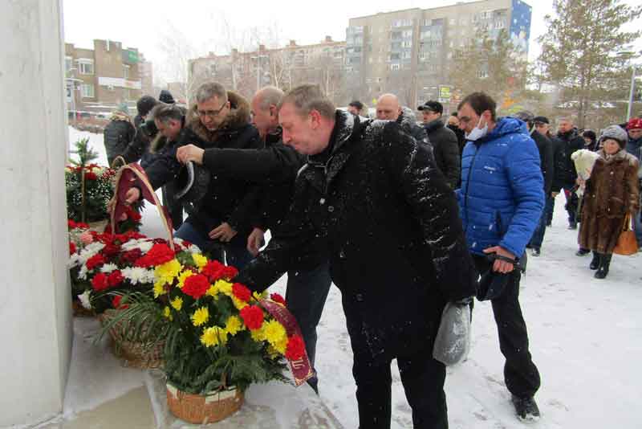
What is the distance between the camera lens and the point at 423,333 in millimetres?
2023

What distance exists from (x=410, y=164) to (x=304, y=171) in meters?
0.52

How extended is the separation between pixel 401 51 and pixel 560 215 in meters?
64.5

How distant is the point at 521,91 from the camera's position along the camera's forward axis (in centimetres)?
3052

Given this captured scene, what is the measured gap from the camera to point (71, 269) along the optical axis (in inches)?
118

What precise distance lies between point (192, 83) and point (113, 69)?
36727mm

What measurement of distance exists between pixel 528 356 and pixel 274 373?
1652mm

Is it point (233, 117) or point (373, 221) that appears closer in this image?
point (373, 221)

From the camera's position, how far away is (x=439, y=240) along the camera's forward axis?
1.85 meters

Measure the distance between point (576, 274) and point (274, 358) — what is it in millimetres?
5168

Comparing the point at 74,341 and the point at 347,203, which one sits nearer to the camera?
the point at 347,203

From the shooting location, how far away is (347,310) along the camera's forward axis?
6.99 ft

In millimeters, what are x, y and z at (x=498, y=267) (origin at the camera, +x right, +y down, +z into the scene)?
(1031, 310, 2768)

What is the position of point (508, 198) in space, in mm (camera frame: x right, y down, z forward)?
(1152, -101, 2934)

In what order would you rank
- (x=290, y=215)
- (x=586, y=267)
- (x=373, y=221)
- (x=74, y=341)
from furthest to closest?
(x=586, y=267)
(x=74, y=341)
(x=290, y=215)
(x=373, y=221)

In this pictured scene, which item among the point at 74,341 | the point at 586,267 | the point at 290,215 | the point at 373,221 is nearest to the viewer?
the point at 373,221

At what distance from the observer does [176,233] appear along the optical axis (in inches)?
138

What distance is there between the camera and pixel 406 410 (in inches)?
117

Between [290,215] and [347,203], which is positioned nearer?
[347,203]

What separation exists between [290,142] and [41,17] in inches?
43.5

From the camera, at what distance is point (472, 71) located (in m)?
32.7

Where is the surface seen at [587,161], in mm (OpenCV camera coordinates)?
(3774, -755, 6750)

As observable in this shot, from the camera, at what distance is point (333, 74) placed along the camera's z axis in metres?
43.5
